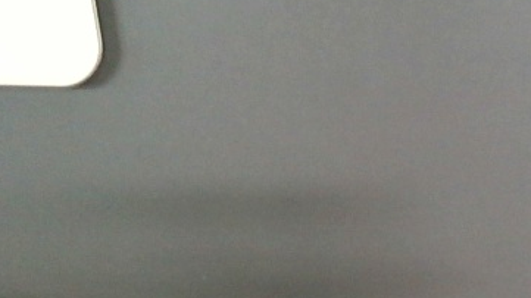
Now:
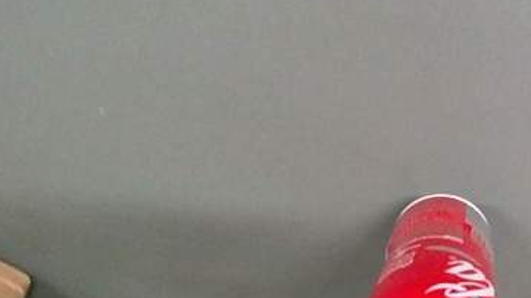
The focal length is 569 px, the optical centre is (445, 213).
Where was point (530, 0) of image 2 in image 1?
[460, 182]
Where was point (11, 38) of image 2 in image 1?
[146, 243]
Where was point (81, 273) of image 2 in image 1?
out of view
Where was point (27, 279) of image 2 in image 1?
out of view
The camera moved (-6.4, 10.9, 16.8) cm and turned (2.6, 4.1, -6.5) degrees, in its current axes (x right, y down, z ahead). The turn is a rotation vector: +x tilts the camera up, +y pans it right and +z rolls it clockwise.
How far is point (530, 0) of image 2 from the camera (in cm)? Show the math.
Same point in image 1: (460, 182)
Lens distortion: small
Corrected for the turn = (460, 182) rotated by (-2.6, -4.1, 6.5) degrees = (421, 207)
Parallax in y = 207 - 0 = 207 px
Pixels from centre = 207 - 213 = -6 px
Depth = (focal length * move down - pixels from centre * move ahead) / parallax = (569 * 10.9 - (-6) * 16.8) / 207 = (6202.1 - (-100.8)) / 207 = 6302.9 / 207 = 30.4 cm
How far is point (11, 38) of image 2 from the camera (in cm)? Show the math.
Same point in image 1: (146, 243)
Lens distortion: too large to triangulate
Estimated depth ≈ 29.5 cm
